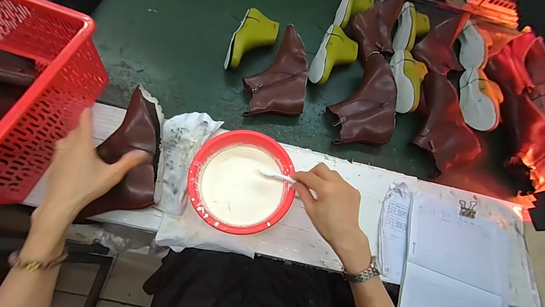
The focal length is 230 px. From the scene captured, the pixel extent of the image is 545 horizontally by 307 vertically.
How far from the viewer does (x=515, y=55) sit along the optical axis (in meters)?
0.737

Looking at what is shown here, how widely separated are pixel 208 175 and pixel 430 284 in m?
0.496

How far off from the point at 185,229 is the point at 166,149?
17.1 centimetres

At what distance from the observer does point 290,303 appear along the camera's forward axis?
0.472 metres

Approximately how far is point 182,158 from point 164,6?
1.804 ft

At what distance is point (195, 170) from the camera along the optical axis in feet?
1.371

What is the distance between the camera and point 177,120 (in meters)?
0.515

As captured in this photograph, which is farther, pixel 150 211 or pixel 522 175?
pixel 522 175

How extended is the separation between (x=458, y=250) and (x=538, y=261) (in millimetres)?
175

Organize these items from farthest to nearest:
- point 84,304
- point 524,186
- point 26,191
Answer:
point 84,304 → point 524,186 → point 26,191

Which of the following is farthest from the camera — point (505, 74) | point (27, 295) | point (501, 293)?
point (505, 74)

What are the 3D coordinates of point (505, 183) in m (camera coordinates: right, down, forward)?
(0.655, 0.083, 0.644)

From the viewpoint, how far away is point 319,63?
24.08 inches

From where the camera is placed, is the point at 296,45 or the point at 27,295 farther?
the point at 296,45

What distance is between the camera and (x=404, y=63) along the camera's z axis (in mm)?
681

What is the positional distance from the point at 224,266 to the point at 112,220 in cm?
23.5

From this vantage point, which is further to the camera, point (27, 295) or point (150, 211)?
point (150, 211)

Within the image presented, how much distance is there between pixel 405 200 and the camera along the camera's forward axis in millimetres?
520

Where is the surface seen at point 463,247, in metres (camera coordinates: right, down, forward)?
(0.418, 0.204, 0.502)

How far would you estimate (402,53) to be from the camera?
0.698 meters

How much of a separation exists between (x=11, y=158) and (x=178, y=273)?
0.346 m

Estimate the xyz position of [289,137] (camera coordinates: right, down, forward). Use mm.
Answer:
(44, -41, 586)

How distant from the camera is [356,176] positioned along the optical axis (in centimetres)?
53.2
